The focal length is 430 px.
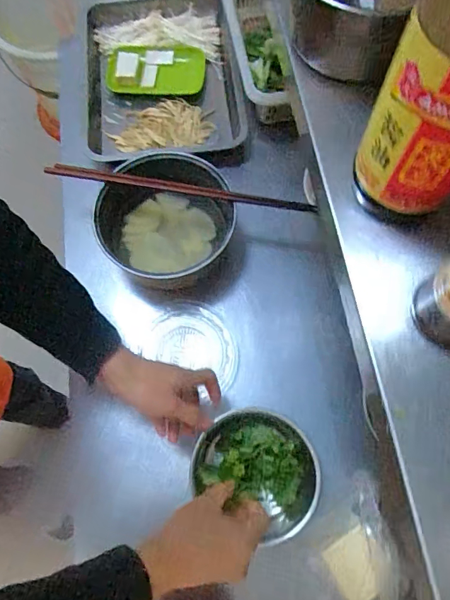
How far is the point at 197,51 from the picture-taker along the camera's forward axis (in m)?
0.825

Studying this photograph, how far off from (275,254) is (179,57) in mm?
450

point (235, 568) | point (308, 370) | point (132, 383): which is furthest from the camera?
point (308, 370)

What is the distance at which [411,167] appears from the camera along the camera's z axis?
24.4cm

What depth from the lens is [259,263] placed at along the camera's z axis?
688 mm

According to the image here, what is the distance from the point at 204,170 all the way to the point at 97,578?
539 mm

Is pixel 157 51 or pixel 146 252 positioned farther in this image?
pixel 157 51

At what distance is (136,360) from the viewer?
49.0 cm

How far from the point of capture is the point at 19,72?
97.9 centimetres

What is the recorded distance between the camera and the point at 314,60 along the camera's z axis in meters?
0.360

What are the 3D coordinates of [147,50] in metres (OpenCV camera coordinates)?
(-0.152, -0.488, 0.829)

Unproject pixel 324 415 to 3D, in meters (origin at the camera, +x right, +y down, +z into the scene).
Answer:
(0.143, 0.166, 0.633)

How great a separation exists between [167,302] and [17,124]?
2.999 feet

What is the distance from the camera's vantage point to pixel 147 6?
84.1 cm

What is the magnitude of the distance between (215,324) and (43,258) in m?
0.305

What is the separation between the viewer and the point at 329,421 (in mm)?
630

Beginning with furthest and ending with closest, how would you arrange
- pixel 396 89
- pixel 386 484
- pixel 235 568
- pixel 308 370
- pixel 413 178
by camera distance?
pixel 308 370
pixel 386 484
pixel 235 568
pixel 413 178
pixel 396 89

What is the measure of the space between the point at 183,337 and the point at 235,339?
8.1cm

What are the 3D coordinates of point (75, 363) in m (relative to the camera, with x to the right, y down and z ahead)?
(-0.167, 0.070, 0.476)

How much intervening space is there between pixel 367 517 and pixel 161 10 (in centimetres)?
95.9

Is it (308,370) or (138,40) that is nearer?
(308,370)

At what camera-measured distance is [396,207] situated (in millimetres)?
285

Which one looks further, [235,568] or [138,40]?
[138,40]
